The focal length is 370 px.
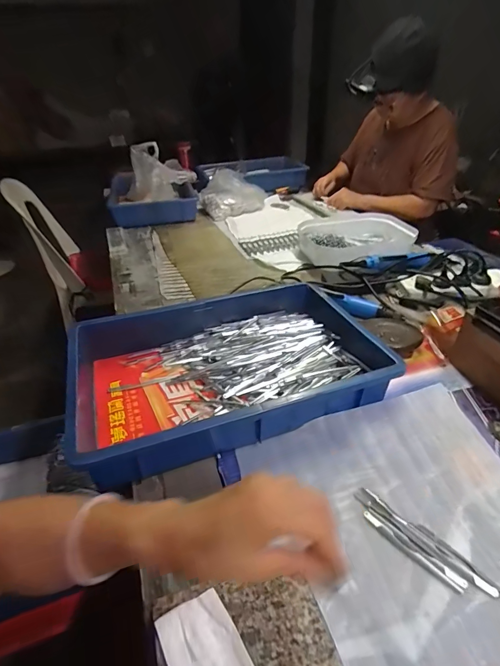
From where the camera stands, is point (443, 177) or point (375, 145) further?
point (375, 145)

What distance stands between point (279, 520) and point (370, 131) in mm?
1470

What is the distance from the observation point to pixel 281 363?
58.0 centimetres

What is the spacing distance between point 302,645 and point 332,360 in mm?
373

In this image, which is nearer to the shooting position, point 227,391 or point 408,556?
point 408,556

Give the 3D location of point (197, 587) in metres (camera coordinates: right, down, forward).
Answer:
(-0.045, 0.221, 0.323)

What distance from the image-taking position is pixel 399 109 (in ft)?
4.149

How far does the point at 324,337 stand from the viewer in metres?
0.644

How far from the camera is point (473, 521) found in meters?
0.402

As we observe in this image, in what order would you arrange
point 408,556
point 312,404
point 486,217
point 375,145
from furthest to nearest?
point 486,217
point 375,145
point 312,404
point 408,556

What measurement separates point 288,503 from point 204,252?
0.878 m

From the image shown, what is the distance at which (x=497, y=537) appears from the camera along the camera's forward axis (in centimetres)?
38.7

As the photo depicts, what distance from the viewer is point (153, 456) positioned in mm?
413

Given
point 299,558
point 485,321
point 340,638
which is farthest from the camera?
point 485,321

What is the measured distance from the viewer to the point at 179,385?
580 millimetres

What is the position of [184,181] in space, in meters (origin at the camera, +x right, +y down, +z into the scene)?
(-0.261, -0.601, 1.477)

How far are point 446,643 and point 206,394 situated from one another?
375mm

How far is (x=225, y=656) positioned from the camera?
28.3 centimetres

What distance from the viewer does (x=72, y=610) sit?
505 millimetres

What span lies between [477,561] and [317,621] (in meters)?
0.183

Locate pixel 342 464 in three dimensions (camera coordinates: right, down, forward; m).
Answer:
(0.116, 0.163, 0.462)

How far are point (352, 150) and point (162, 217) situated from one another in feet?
2.604

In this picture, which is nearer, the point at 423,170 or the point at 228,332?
the point at 228,332
